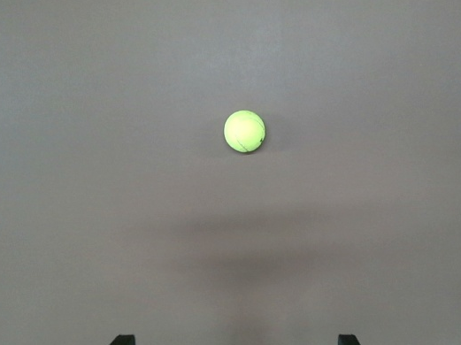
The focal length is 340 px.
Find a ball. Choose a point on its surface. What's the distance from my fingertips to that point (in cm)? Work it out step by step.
Where the fingertips would meet: pixel (237, 340), depth ≈ 16.4 cm
Ball: pixel (243, 131), depth ≈ 53.3 cm
Forward = object depth - fingertip depth = 53.3 - 16.4 = 36.9 cm
Right of the fingertips ≈ -1.4 cm
Down from the fingertips ≈ -18.6 cm
Total distance = √(forward² + right² + down²) = √(36.9² + (-1.4)² + (-18.6)²) = 41.3 cm
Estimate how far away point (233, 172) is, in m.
0.603
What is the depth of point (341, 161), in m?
0.594
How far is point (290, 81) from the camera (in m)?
0.563
